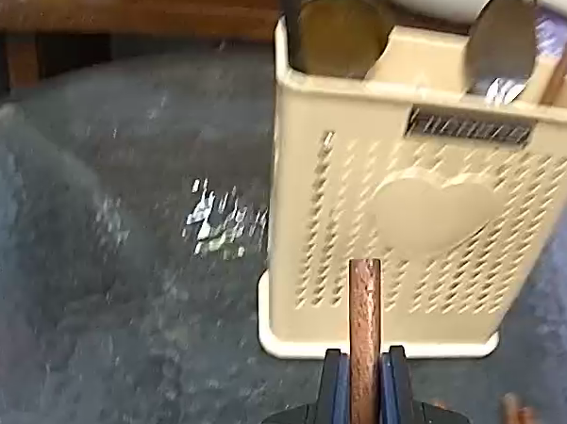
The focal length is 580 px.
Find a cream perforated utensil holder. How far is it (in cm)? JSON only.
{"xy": [403, 170], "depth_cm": 23.1}
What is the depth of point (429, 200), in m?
0.24
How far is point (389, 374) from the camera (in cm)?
10.9
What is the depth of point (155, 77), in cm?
52.9
